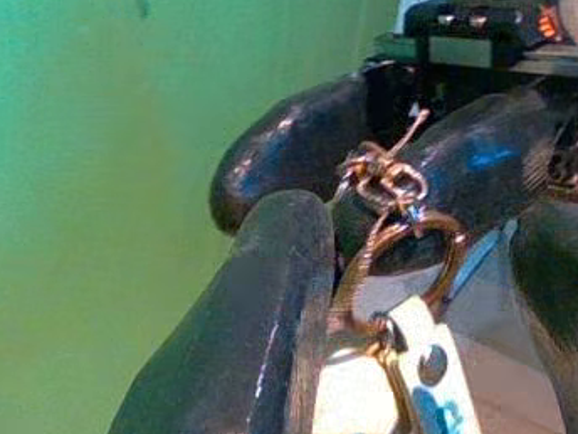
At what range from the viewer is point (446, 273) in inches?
4.63

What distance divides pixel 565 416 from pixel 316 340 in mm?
34

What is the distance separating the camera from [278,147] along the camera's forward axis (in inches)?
5.73

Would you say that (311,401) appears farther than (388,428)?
No

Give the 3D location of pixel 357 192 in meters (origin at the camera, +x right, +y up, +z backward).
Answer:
(0.011, 0.004, -0.108)

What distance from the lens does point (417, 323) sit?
0.12 meters

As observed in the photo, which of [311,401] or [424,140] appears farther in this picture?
[424,140]

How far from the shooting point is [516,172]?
5.36 inches

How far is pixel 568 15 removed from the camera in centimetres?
16.7

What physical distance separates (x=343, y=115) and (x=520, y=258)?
0.08 metres

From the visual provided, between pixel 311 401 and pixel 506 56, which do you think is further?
pixel 506 56

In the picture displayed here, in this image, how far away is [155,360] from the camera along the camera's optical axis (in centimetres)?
7.0

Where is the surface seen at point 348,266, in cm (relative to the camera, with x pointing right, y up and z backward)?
(0.9, -0.7, -10.1)

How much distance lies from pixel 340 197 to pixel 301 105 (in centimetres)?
4.9

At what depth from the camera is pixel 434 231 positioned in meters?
0.11

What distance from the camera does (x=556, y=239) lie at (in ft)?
0.28

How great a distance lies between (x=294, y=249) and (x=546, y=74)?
0.10 m
